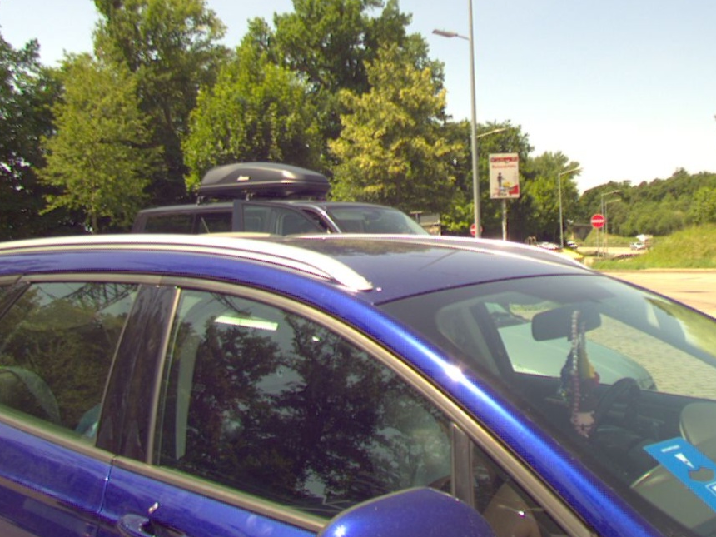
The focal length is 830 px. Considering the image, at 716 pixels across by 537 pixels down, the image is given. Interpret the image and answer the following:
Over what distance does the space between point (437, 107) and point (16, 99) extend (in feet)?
79.5

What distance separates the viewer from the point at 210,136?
1340 inches

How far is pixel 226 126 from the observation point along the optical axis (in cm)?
3480

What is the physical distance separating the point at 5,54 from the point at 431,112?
91.9 feet

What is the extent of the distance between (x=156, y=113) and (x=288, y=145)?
44.6ft

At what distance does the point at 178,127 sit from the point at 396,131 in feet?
93.2

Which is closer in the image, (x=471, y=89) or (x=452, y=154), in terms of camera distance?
(x=452, y=154)

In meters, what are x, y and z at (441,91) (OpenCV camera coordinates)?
(2.46, -5.04, 24.22)

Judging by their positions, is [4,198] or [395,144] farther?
[4,198]

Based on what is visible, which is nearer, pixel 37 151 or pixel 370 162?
pixel 370 162

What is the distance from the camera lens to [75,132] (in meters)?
30.8

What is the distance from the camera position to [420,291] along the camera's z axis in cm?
252

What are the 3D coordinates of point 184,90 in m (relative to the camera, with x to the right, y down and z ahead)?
(-10.50, -10.45, 49.66)

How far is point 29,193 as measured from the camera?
1652 inches

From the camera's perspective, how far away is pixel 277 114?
35.1 metres

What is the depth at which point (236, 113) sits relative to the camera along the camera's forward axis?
113ft

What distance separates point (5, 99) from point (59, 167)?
32.8 ft

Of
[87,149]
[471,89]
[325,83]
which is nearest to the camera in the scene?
[471,89]

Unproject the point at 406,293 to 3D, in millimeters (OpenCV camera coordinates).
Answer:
(148, 72, 2530)

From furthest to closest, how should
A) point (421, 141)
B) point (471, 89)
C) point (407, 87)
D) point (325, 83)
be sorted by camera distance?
point (325, 83) > point (471, 89) > point (407, 87) > point (421, 141)

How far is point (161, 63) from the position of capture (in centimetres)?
4751

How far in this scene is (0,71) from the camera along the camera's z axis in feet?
135

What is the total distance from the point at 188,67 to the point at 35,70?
9.60 meters
